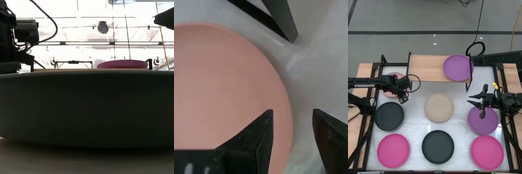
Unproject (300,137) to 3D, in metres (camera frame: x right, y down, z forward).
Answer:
(0.046, 0.058, 0.178)

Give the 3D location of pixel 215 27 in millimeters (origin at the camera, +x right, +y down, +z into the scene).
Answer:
(-52, -69, 187)

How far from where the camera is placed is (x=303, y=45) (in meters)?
0.163

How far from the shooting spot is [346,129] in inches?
2.61

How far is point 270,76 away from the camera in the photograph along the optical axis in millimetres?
179

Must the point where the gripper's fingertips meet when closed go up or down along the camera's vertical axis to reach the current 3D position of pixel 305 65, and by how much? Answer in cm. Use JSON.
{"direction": "up", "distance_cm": 4.4}

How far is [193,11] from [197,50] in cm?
4.7

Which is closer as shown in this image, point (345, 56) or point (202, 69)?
point (345, 56)

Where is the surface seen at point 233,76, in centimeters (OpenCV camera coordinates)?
(-3.2, -1.2, 19.3)

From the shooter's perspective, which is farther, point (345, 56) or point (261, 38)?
point (261, 38)

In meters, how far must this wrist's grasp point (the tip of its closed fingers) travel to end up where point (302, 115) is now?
0.071

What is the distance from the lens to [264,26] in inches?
6.81

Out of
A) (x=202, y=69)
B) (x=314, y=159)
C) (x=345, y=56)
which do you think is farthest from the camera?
(x=202, y=69)

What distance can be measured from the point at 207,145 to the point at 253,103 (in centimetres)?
9.2

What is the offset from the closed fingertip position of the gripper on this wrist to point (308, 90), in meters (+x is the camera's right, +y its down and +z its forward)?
(0.029, -0.016, 0.060)

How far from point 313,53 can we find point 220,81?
0.377 ft

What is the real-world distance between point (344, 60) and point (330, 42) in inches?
0.91

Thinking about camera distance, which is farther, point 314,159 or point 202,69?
point 202,69

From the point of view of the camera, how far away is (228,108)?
202 millimetres

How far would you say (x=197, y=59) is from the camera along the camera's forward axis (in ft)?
0.673

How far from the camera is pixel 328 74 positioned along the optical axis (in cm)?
15.9

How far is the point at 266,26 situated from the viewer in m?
0.172

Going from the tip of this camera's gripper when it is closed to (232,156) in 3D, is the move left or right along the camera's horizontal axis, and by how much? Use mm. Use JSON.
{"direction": "left", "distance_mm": 30}

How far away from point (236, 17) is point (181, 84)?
0.113 m

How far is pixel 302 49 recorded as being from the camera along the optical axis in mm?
164

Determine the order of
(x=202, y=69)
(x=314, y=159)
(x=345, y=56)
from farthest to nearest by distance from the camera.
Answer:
1. (x=202, y=69)
2. (x=314, y=159)
3. (x=345, y=56)

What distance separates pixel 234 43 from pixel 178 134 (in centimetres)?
15.1
